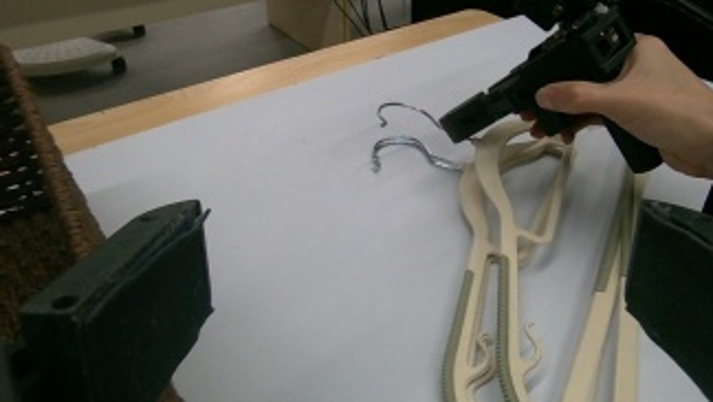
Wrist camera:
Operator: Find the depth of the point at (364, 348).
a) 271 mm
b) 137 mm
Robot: a)
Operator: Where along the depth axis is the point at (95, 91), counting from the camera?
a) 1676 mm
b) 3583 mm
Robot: a)
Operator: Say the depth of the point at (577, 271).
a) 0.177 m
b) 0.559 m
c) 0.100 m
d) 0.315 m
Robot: d)
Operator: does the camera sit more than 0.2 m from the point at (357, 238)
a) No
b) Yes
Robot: b)
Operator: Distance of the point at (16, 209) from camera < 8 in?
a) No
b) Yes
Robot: a)
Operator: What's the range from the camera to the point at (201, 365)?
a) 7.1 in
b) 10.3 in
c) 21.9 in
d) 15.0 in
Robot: b)
